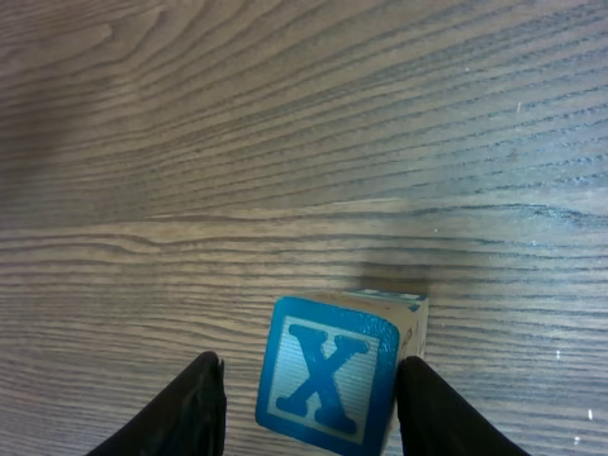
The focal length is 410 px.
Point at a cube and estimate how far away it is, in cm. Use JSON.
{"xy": [342, 335], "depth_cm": 8.8}
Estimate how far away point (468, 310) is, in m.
0.17
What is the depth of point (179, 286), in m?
0.21
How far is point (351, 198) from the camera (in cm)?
18.6
